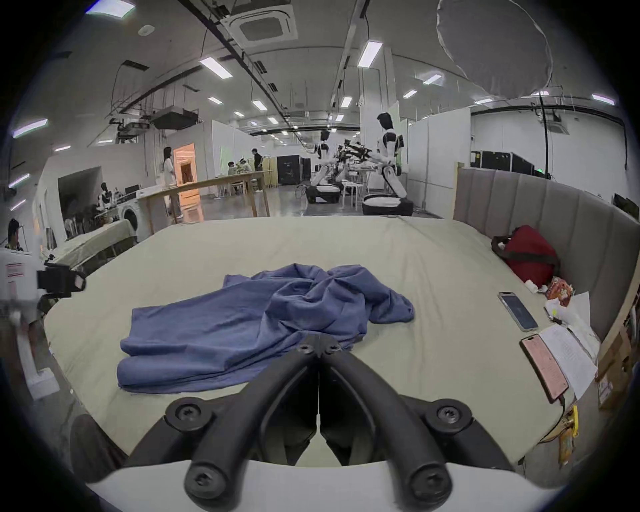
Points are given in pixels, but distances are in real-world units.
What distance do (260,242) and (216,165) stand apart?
7052 mm

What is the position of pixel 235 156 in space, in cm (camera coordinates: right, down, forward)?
(-357.2, -419.5, 678.2)

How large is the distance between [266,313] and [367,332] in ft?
0.580

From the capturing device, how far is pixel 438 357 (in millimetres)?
234

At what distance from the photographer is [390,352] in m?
0.259

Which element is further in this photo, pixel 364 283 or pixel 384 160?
pixel 384 160

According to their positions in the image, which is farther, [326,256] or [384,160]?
[384,160]

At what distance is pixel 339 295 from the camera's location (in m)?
0.316

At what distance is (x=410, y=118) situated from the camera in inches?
256.60

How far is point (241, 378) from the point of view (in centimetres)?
21.7

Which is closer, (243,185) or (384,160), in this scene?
(384,160)

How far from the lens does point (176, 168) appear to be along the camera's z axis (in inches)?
217.64

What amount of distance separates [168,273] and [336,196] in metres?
3.574

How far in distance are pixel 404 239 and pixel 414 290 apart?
35.5 centimetres

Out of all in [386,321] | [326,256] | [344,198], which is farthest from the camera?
[344,198]

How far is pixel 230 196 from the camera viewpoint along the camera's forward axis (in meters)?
6.110

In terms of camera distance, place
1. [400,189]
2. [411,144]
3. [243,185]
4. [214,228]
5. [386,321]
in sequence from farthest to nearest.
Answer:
[243,185] → [411,144] → [400,189] → [214,228] → [386,321]

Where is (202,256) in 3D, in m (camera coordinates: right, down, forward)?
(-0.431, 0.000, 0.609)

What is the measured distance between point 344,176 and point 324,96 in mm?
4926

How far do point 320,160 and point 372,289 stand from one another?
145.80 inches

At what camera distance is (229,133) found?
614.5cm

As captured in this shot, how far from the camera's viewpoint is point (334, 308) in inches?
11.68

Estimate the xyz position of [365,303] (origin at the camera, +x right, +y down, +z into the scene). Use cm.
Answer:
(8.2, 8.6, 33.0)
